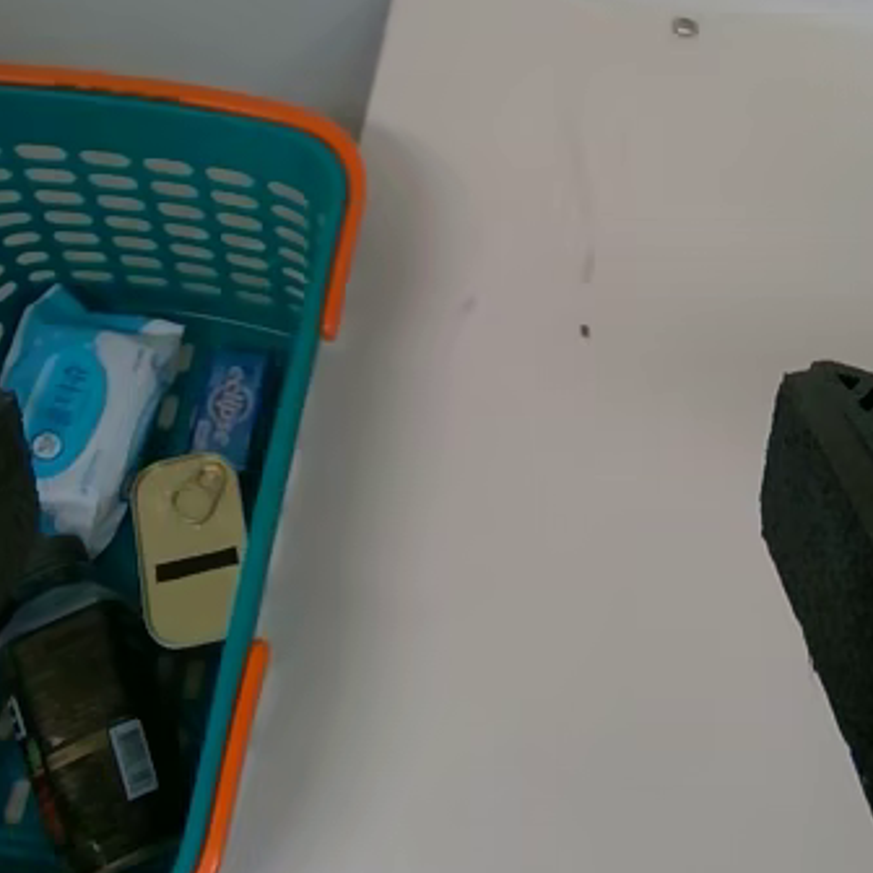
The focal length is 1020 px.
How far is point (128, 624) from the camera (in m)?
0.50
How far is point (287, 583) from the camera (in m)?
0.43
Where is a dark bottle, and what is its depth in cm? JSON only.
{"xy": [97, 728], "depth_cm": 46.6}
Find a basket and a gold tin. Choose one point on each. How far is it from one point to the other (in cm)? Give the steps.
Basket: pixel (320, 263), depth ≈ 43.4 cm
Gold tin: pixel (190, 552), depth ≈ 52.6 cm
Offset across the image ≈ 16.7 cm
Depth offset = 52.6 - 43.4 = 9.2 cm
Total distance = √(offset across the image² + depth offset²) = √(16.7² + 9.2²) = 19.1 cm
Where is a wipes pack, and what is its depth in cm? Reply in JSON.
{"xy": [87, 409], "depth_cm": 56.4}
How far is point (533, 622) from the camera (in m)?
0.43
